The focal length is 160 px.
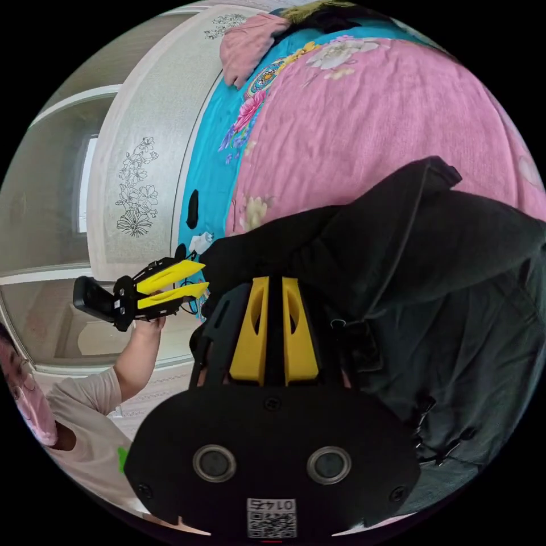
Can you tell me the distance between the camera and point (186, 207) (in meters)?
0.62

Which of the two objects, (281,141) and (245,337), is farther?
(281,141)

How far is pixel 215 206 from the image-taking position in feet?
1.29

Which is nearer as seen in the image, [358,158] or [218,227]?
[358,158]

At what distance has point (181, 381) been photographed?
1265mm

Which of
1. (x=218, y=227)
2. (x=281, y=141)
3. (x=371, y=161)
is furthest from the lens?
(x=218, y=227)

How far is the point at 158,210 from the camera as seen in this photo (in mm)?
612

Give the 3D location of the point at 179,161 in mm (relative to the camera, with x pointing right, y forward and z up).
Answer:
(-423, 547, 538)

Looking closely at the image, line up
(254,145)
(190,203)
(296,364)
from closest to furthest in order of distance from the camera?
(296,364) → (254,145) → (190,203)

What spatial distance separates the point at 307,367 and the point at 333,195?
0.15m

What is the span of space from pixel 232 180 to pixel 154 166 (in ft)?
1.85

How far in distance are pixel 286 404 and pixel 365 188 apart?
157 mm

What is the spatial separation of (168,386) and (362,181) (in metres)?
1.91

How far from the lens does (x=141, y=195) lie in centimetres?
53.6

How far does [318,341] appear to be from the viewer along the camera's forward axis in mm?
71

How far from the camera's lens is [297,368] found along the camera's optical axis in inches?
2.39

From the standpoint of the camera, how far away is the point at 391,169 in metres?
0.09

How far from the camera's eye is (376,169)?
9.9 centimetres

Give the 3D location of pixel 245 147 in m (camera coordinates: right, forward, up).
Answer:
(-0.054, 0.266, 0.274)

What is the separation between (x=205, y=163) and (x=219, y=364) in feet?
2.18

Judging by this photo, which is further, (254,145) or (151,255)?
(151,255)

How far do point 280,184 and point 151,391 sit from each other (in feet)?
6.28

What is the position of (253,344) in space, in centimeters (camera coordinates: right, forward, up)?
(-0.8, 7.1, -3.1)
